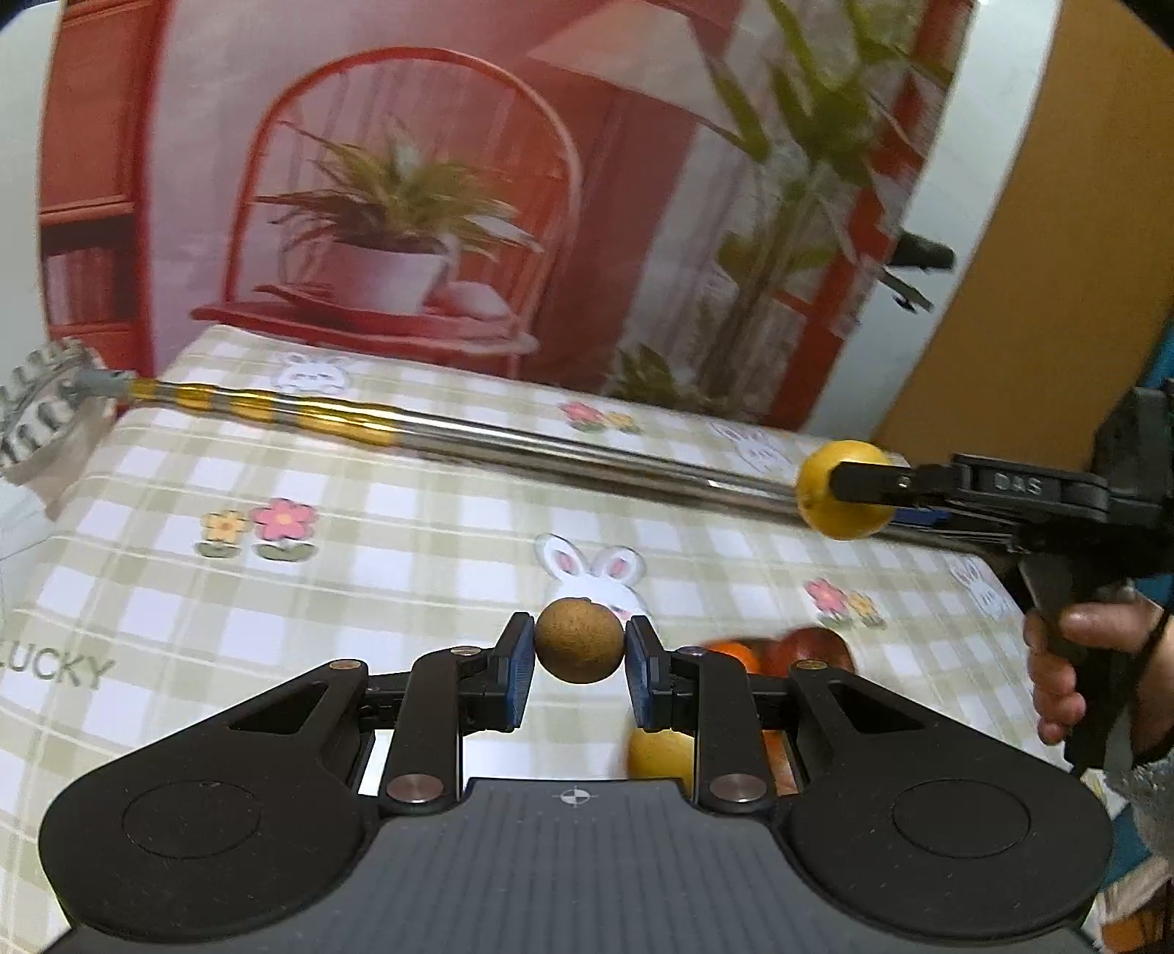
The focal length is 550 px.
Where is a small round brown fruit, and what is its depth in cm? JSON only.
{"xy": [577, 634], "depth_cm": 13.2}
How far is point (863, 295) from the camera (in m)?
0.743
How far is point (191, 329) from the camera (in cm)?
56.5
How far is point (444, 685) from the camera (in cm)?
8.6
